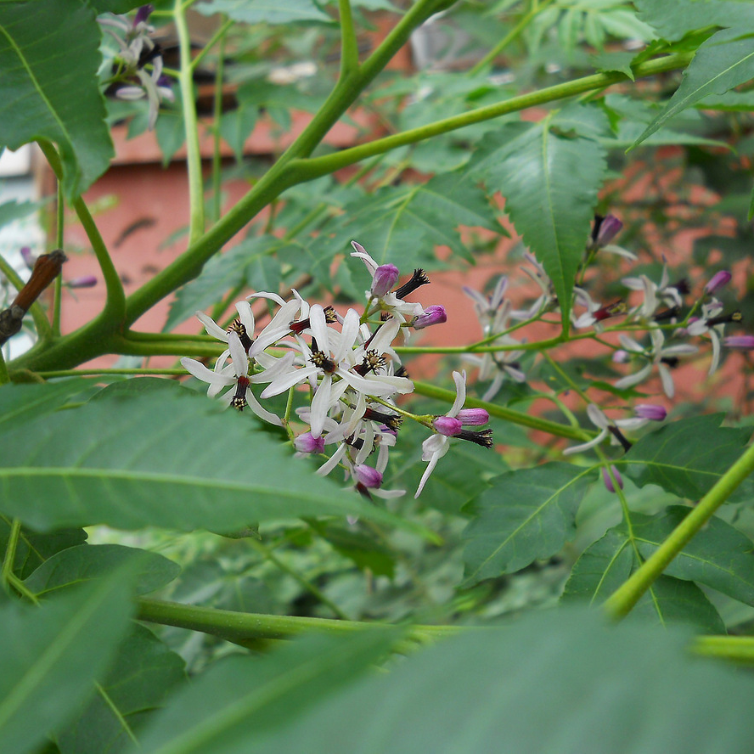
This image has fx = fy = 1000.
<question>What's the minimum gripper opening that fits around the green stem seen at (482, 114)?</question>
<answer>0.3 centimetres</answer>
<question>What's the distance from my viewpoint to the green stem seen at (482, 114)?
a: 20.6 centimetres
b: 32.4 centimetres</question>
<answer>a</answer>
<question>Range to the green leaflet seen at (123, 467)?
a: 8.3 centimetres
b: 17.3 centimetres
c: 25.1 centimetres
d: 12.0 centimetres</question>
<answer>d</answer>
